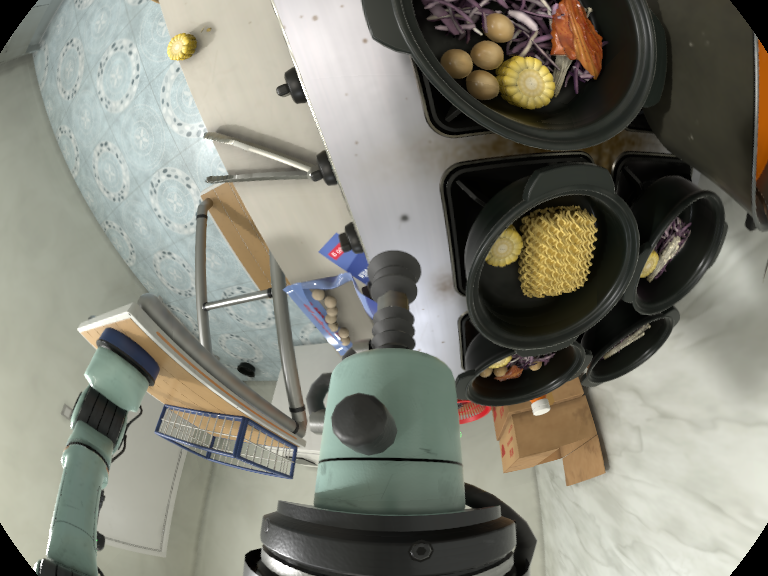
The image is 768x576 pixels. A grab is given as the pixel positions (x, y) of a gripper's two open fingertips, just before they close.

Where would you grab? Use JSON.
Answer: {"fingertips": [[249, 185], [262, 137]]}

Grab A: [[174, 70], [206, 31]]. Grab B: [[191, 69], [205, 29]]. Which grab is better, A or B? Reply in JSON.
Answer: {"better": "A", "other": "slips"}

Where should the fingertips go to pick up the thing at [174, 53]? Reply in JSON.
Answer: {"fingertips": [[181, 66], [190, 27]]}

